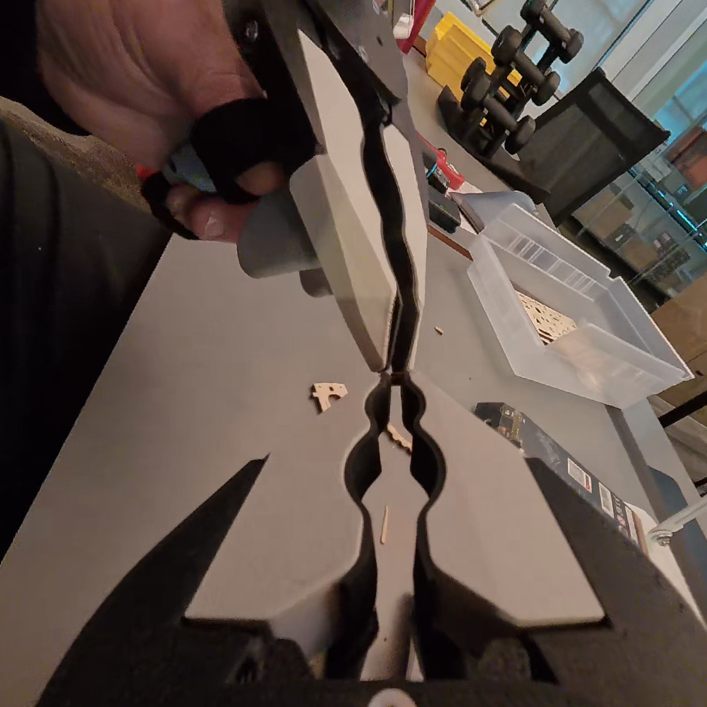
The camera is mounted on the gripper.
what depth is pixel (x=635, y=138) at Approximately 141.2 centimeters.
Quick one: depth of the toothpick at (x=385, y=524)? Approximately 26.4 centimeters.
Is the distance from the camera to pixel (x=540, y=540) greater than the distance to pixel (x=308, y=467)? No.
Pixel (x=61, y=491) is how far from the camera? Approximately 19.3 centimeters.
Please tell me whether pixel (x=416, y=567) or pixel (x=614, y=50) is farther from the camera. Pixel (x=614, y=50).
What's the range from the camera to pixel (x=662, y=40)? Approximately 420.6 centimeters.
